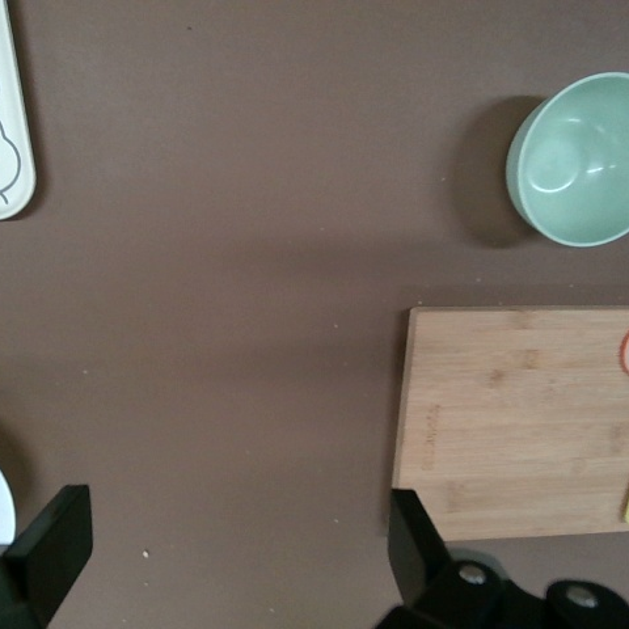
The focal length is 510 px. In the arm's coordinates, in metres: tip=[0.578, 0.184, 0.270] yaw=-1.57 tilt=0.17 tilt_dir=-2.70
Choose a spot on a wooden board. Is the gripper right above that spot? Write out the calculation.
Wooden board: at (524, 419)
Spot straight below the gripper: (238, 303)
Error right in the image ≈ 0.260 m
Error up in the image ≈ -0.116 m
Image right, in the arm's axes = (cos(yaw), sin(yaw)) = (cos(-1.57), sin(-1.57)) = (0.001, -1.000)
Image up, in the arm's axes = (-sin(yaw), cos(yaw)) = (1.000, 0.001)
Move = error right · image right + error up · image up = 0.260 · (0.001, -1.000) + (-0.116) · (1.000, 0.001) = (-0.116, -0.260) m
Goal = tip + move = (0.578, 0.184) + (-0.116, -0.260) = (0.462, -0.076) m
Distance to move = √((-0.116)² + (-0.260)²) = 0.285 m
Lined up (within 0.02 m)? 0.285 ≥ 0.02, so no
